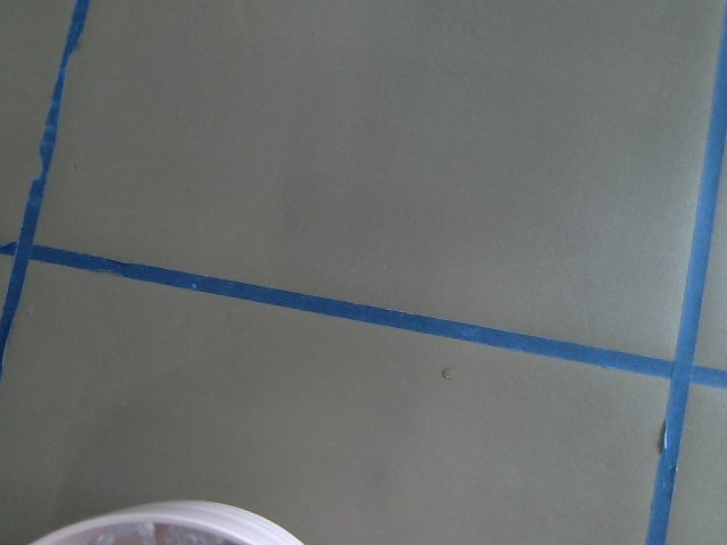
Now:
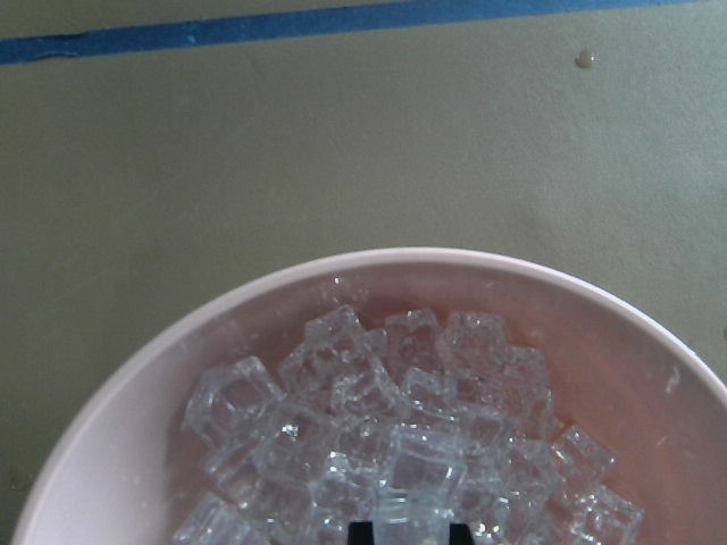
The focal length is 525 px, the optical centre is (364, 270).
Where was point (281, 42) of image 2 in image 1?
[249, 303]
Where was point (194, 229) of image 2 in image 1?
[155, 407]
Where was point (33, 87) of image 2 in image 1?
[90, 288]
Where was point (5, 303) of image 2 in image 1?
[25, 417]
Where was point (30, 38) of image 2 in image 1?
[98, 257]
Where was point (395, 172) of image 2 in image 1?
[297, 410]
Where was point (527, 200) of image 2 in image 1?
[381, 458]
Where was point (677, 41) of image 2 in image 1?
[519, 379]
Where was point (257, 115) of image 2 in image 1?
[219, 345]
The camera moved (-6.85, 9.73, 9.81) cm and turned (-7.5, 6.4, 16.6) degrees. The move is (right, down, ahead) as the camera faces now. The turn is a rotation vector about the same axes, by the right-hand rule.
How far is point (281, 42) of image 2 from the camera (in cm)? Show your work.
In image 1: (249, 303)
Lens distortion: small
With the camera's turn undone = (249, 303) rotated by (7.5, -6.4, -16.6) degrees = (192, 276)
Shift in y = 276 - 42 = 234 px
Pixels from centre = 276 - 270 = 6 px
Depth = (focal length * move down - pixels from centre * move ahead) / shift = (525 * 9.73 - 6 * 9.81) / 234 = (5108.25 - 58.86) / 234 = 5049.39 / 234 = 21.6 cm
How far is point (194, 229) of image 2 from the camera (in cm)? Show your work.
In image 1: (155, 407)
Lens distortion: small
With the camera's turn undone = (155, 407) rotated by (7.5, -6.4, -16.6) degrees = (132, 404)
Shift in y = 404 - 229 = 175 px
Pixels from centre = 404 - 270 = 134 px
Depth = (focal length * move down - pixels from centre * move ahead) / shift = (525 * 9.73 - 134 * 9.81) / 175 = (5108.25 - 1314.54) / 175 = 3793.71 / 175 = 21.7 cm
